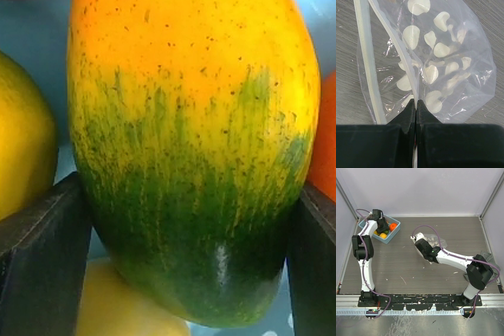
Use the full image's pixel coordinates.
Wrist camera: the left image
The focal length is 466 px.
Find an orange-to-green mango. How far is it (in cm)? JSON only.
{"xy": [190, 80], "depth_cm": 9.4}
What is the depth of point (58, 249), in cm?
10.8
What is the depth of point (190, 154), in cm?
9.8
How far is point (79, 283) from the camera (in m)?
0.129
